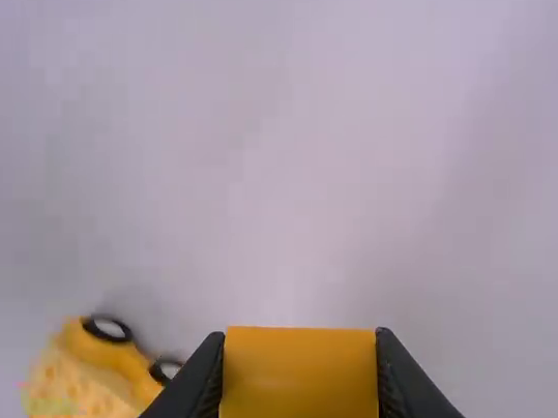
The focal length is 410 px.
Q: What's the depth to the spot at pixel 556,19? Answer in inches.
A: 8.1 inches
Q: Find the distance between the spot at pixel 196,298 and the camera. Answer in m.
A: 0.231 meters
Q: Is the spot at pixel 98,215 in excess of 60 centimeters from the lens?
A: no
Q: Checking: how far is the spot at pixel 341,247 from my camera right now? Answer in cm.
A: 21.5 centimeters
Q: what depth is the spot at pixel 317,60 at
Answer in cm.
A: 23.7 centimeters
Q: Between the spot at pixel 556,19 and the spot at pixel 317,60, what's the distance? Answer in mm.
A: 129 millimeters
